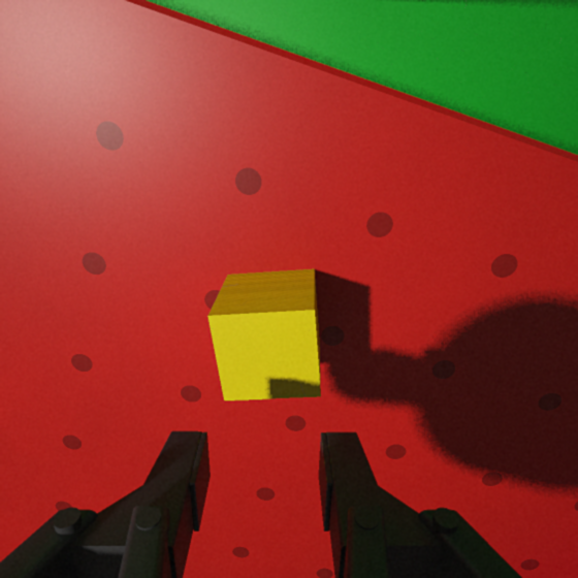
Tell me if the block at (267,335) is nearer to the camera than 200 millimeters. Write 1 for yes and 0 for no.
1

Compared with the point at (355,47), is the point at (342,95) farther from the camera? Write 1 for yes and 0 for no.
0

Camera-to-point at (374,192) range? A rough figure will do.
approx. 142 millimeters

